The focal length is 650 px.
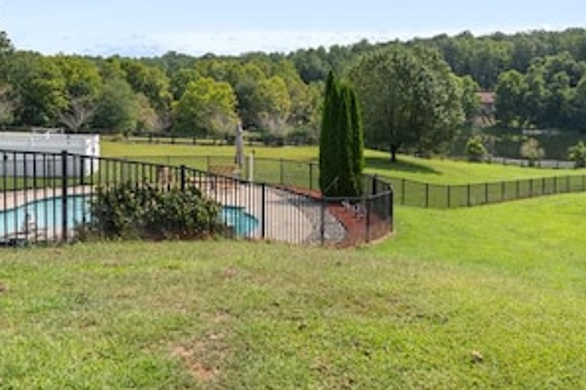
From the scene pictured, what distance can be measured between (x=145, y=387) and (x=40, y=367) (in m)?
0.72

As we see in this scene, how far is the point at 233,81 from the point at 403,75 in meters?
33.9

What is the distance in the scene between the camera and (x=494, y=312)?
5744 millimetres

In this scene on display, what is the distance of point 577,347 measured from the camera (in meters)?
4.94

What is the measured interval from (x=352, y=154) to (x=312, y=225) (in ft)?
14.8

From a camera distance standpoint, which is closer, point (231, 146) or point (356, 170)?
point (356, 170)

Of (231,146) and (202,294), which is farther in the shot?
(231,146)

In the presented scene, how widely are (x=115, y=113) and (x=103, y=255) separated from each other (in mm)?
50602

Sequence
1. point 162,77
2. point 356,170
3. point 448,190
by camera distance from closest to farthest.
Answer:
point 356,170, point 448,190, point 162,77

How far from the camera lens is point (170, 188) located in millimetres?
10523

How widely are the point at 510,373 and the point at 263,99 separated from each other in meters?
61.5

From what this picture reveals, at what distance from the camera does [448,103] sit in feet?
129

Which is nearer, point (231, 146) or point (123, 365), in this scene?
point (123, 365)

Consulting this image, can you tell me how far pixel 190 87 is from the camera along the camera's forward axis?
5864 cm

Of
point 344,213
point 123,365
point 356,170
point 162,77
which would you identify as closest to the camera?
point 123,365

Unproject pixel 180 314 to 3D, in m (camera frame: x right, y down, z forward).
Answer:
(-0.85, 0.89, 5.23)

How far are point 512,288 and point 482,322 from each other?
6.66ft

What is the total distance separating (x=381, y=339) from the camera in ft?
15.9

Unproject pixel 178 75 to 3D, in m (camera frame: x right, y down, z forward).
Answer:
(-12.14, -12.92, 70.10)

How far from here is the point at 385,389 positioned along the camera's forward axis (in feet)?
13.7

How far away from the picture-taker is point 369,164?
124 feet

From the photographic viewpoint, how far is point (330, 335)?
4894mm

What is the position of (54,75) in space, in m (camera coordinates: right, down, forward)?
(-19.36, -9.89, 54.14)
